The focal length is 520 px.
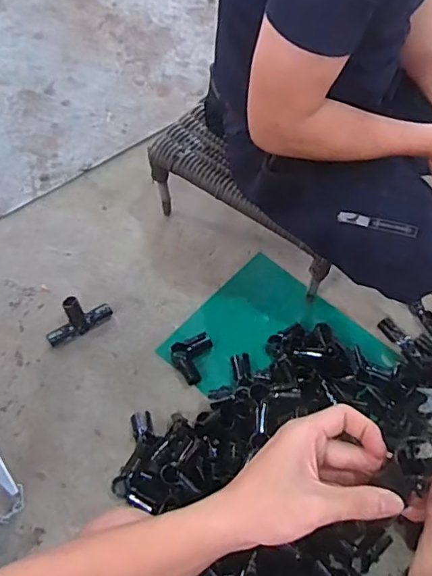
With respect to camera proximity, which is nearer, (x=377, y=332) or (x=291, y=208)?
(x=291, y=208)

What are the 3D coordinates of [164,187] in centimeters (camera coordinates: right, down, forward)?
(-10.8, -21.1, 110.6)

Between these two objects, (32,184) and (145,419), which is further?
(32,184)

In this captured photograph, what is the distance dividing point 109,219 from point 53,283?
189 mm

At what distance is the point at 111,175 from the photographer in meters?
1.213

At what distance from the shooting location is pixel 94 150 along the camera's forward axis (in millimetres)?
1241

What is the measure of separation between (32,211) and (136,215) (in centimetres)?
22.9

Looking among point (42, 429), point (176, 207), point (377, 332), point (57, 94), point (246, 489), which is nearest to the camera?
point (246, 489)

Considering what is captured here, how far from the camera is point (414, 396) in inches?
36.82

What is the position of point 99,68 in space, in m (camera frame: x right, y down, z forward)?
(-0.304, -0.573, 1.386)

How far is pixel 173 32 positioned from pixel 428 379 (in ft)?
3.691

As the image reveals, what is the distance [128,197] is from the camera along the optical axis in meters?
1.178

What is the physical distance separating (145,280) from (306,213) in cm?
40.6

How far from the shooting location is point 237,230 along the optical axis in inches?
45.55

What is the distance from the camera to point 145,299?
3.513 feet

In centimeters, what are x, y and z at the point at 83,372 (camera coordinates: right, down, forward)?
(-24.8, 15.8, 97.6)

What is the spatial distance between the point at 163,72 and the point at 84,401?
88.8 cm

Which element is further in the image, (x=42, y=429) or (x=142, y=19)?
(x=142, y=19)

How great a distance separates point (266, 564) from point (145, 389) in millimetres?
358

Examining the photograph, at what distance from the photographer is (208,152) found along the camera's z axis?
99.3cm

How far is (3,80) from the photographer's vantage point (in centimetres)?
135.3

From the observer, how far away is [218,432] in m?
0.857

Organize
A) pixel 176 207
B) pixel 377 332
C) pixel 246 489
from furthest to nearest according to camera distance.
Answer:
pixel 176 207 → pixel 377 332 → pixel 246 489
